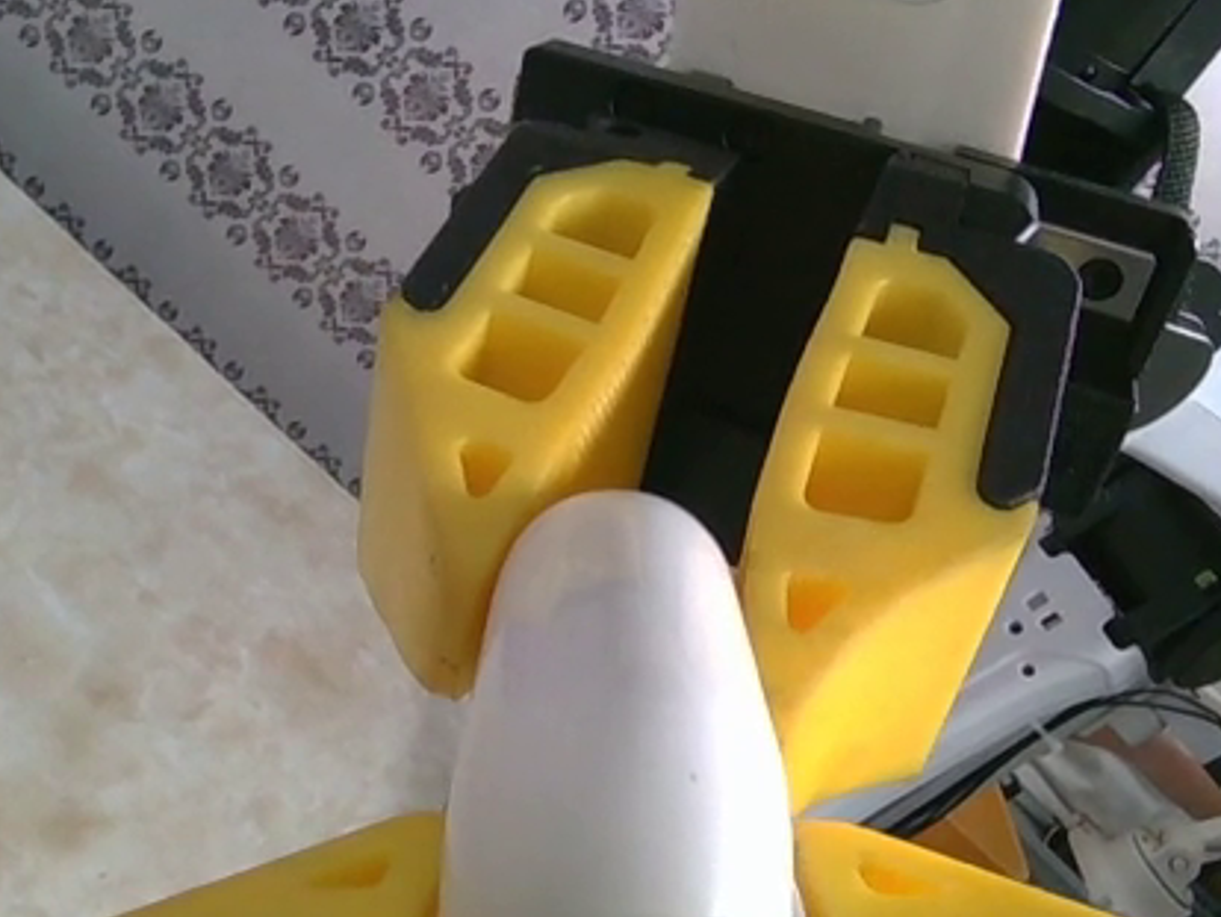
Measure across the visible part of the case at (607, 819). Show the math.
True size ≈ 2.1 cm
Endpoints: (446, 819), (788, 819)
Size in pixels = 788 − 446 = 342 px
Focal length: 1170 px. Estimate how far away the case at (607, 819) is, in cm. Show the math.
Distance from the camera = focal length × true size ÷ size in pixels = 1170 × 2.1 ÷ 342 = 7.2 cm
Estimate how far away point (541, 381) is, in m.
0.12
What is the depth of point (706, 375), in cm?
16.9
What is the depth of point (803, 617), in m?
0.10
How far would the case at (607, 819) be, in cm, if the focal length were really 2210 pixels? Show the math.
Distance from the camera = focal length × true size ÷ size in pixels = 2210 × 2.1 ÷ 342 = 13.6 cm
